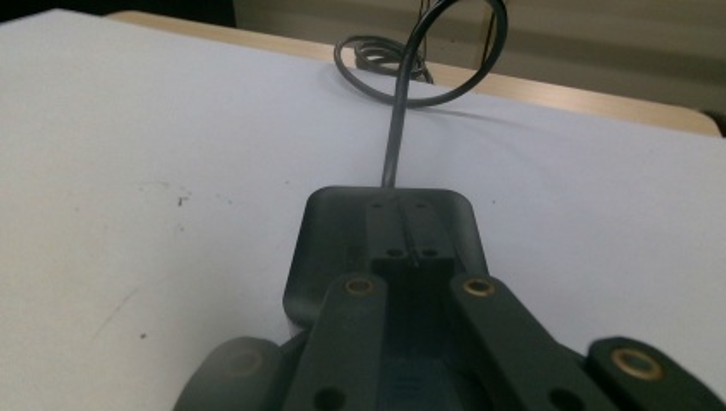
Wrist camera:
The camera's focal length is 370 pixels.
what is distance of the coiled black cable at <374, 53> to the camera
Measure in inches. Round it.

15 inches

